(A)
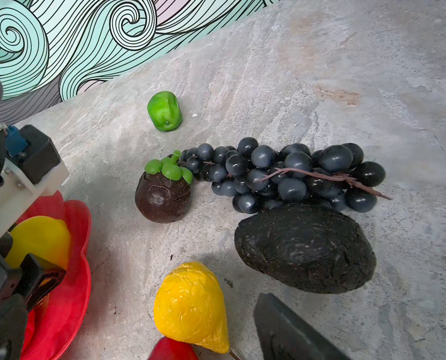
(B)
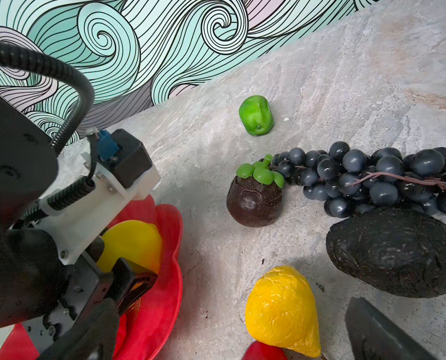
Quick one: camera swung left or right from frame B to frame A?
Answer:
Right.
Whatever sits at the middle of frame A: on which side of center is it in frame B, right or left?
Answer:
Right.
